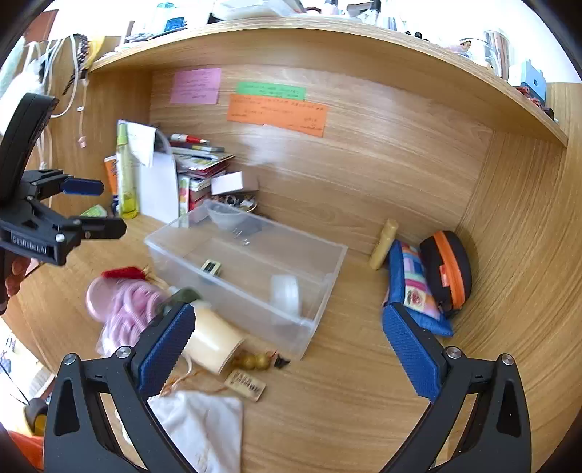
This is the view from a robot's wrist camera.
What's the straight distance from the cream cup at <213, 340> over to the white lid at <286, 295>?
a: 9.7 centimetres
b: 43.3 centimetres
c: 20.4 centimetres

a

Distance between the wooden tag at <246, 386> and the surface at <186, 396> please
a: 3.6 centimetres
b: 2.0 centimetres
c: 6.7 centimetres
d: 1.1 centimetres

c

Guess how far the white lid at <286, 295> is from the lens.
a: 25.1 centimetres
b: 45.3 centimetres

a

